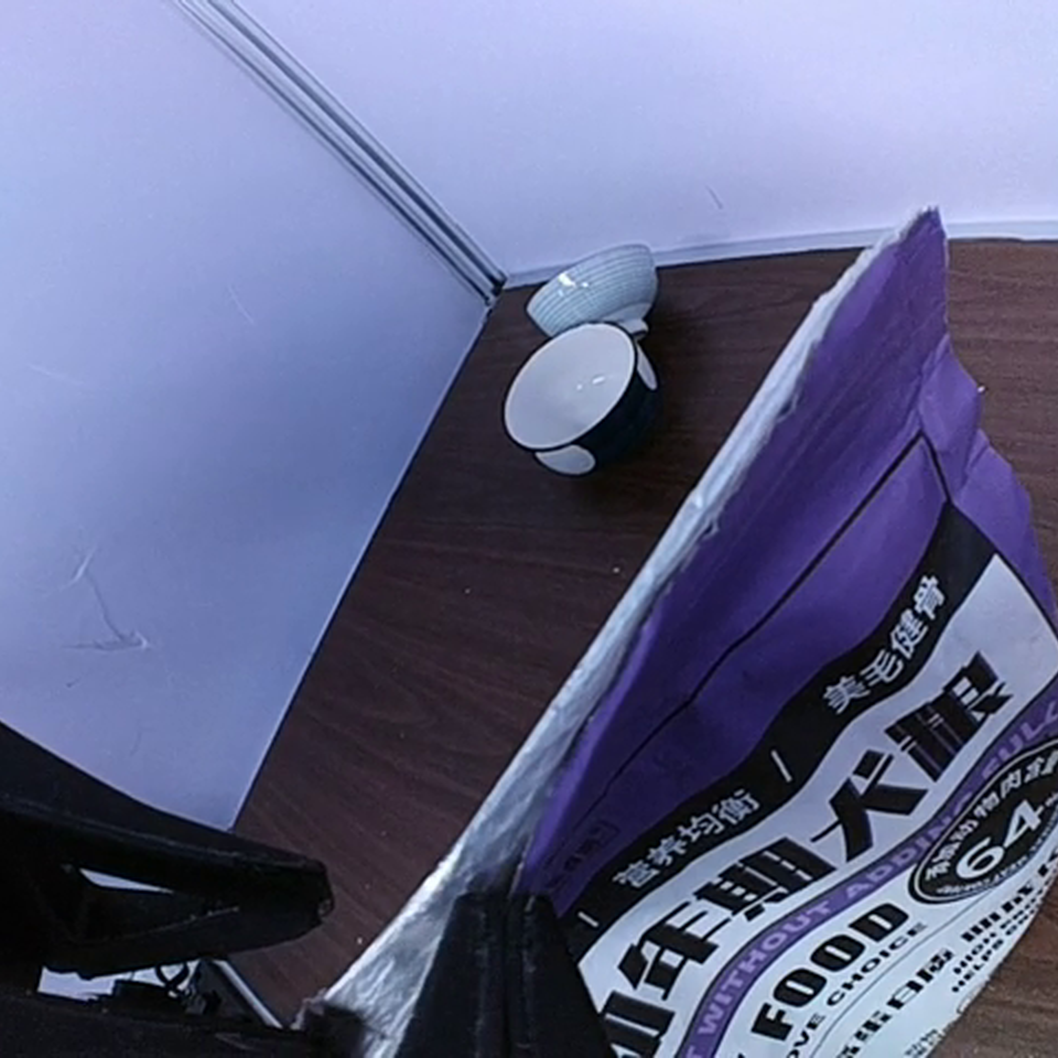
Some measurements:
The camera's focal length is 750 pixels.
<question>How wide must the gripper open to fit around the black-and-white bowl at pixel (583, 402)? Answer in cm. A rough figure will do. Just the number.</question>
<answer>10</answer>
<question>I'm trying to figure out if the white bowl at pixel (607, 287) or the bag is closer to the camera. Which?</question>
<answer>bag</answer>
